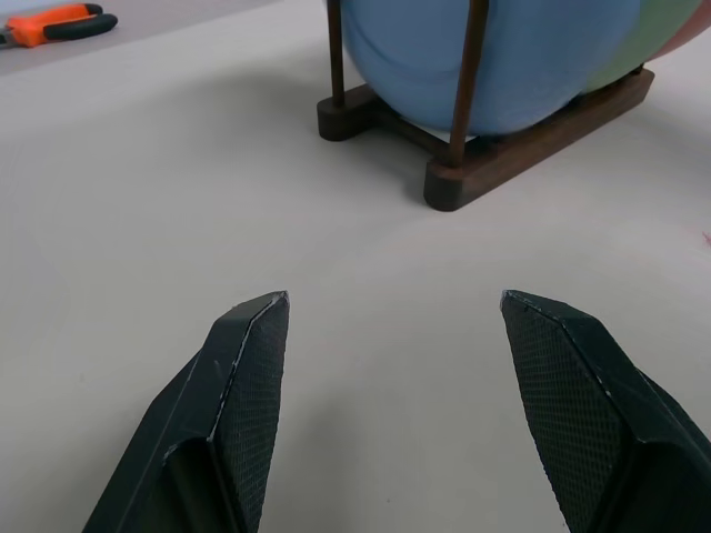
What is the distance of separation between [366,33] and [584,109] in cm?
14.9

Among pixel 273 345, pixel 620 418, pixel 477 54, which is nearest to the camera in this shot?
pixel 620 418

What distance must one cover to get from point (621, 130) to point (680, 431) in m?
0.292

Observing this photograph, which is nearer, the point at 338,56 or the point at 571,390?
the point at 571,390

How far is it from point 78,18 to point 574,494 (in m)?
0.571

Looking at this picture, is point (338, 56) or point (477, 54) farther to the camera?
point (338, 56)

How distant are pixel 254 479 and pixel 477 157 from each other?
205 mm

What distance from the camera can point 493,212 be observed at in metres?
0.230

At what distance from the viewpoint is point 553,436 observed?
0.258 feet

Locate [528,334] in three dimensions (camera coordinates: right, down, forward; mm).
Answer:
(36, 14, 91)

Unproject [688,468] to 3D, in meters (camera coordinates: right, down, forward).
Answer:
(0.043, 0.026, 0.056)

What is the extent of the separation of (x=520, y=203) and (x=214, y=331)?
20.1 cm

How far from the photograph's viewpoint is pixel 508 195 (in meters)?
0.241

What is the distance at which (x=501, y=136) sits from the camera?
24.6 cm

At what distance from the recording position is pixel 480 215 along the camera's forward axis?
0.228 metres

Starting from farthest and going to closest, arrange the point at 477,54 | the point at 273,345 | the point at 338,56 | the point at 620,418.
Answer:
the point at 338,56
the point at 477,54
the point at 273,345
the point at 620,418

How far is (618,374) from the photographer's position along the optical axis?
66 millimetres

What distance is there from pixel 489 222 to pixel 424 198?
0.036 m

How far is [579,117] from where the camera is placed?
275 millimetres

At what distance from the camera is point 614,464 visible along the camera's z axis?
61 millimetres

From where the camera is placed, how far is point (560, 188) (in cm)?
24.5

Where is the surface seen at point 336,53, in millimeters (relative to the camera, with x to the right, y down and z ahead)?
(-11, -126, 256)

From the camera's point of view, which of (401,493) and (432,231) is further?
(432,231)
